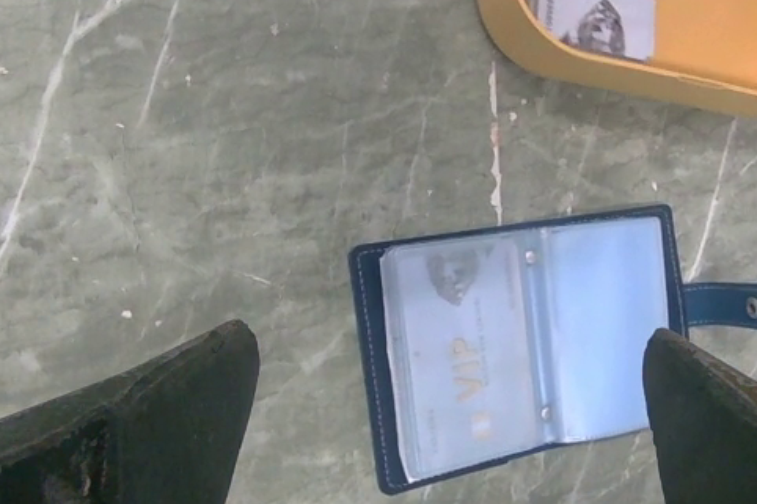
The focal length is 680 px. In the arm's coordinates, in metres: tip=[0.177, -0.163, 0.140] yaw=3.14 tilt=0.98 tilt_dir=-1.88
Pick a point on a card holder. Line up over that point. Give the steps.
Card holder: pixel (512, 314)
Spot straight below the gripper: (322, 306)
Gap right in the picture ~ 0.079 m
Gap up in the picture ~ -0.003 m
Picture right, in the arm's axes = (cos(yaw), sin(yaw)) = (cos(3.14), sin(3.14)) = (-1.000, 0.002)
Picture up, in the arm's axes = (-sin(yaw), cos(yaw)) = (-0.002, -1.000)
Move = gap right * picture right + gap up * picture up = 0.079 * (-1.000, 0.002) + (-0.003) * (-0.002, -1.000) = (-0.079, 0.003) m
New position = tip + move = (0.177, -0.163) + (-0.079, 0.003) = (0.098, -0.160) m
Length of the move = sqrt((-0.079)**2 + 0.003**2) = 0.079 m
Already lined up (within 0.02 m)? 0.079 >= 0.02, so no
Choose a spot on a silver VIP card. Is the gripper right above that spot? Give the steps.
Silver VIP card: pixel (460, 358)
Spot straight below the gripper: (322, 306)
Gap right in the picture ~ 0.055 m
Gap up in the picture ~ -0.021 m
Picture right, in the arm's axes = (cos(yaw), sin(yaw)) = (cos(3.14), sin(3.14)) = (-1.000, 0.002)
Picture up, in the arm's axes = (-sin(yaw), cos(yaw)) = (-0.002, -1.000)
Move = gap right * picture right + gap up * picture up = 0.055 * (-1.000, 0.002) + (-0.021) * (-0.002, -1.000) = (-0.055, 0.021) m
New position = tip + move = (0.177, -0.163) + (-0.055, 0.021) = (0.122, -0.142) m
Length of the move = sqrt((-0.055)**2 + 0.021**2) = 0.059 m
Lined up (within 0.02 m)? 0.059 >= 0.02, so no
